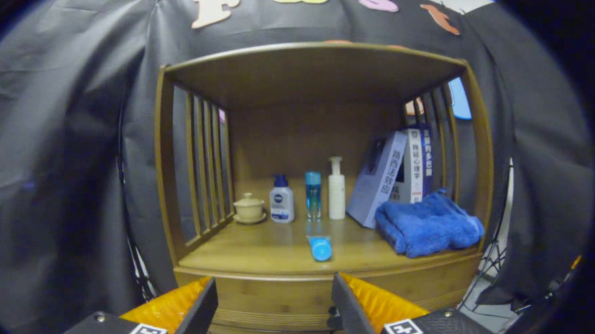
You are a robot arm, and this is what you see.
### How far does the small lidded pot at 249,208 sit from the spot at pixel 281,305?
(A) 175 millimetres
(B) 311 millimetres
(B)

### Depth reading at the small lidded pot at 249,208?
(A) 543 millimetres
(B) 307 millimetres
(A)

### what depth is the wooden cabinet at 217,260 at
(A) 318 millimetres
(B) 543 millimetres
(C) 187 millimetres
(D) 925 millimetres
(A)

### Range to the wide drawer at 277,297?
(A) 442 millimetres
(B) 275 millimetres
(B)

### The spot at pixel 438,231 — depth?
(A) 47 millimetres
(B) 286 millimetres
(C) 85 millimetres
(D) 156 millimetres
(B)

### For this image, is the camera closer to the folded blue towel at 426,224 or not, when compared with the white pump bottle at 337,188?
(A) Yes
(B) No
(A)

### Could you check which is nearer to the camera, the spot at pixel 318,250 or the spot at pixel 137,177?
(A) the spot at pixel 137,177
(B) the spot at pixel 318,250
(B)

